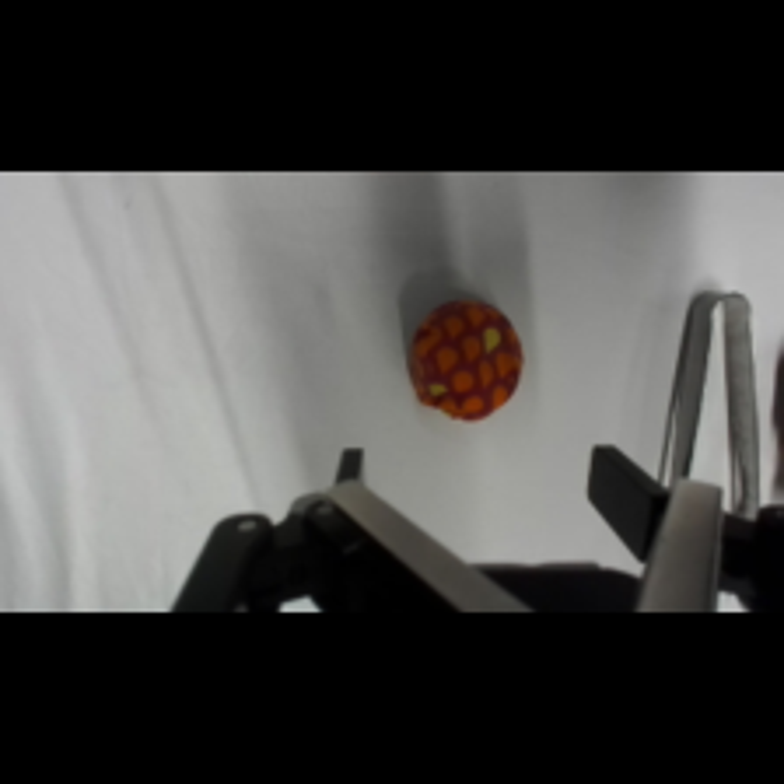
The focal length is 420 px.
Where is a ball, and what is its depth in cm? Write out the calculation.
Location: (467, 358)
Edges: (465, 299), (465, 418)
Span in pixels = 418 - 299 = 119 px
Real span ≈ 6.3 cm
Depth = focal length * real span / span in pixels = 420 * 6.3 / 119 = 22.2 cm
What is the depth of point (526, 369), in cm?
26.9
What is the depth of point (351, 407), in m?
0.276
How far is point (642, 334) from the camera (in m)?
0.263
